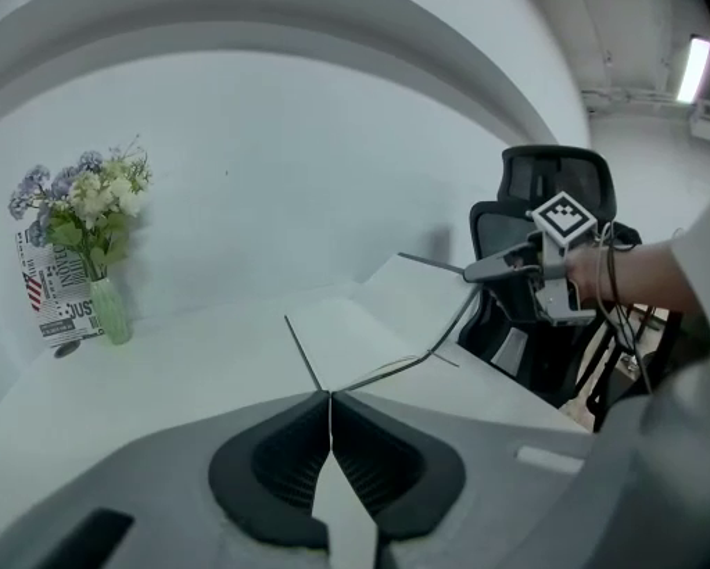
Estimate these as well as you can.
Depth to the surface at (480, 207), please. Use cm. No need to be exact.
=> 62 cm
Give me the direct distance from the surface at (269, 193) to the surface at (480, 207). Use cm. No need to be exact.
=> 63 cm
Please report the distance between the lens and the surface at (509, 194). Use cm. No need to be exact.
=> 54 cm
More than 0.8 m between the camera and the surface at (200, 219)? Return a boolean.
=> False
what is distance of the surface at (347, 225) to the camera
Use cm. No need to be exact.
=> 53 cm
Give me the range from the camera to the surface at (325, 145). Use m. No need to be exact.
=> 0.44 m
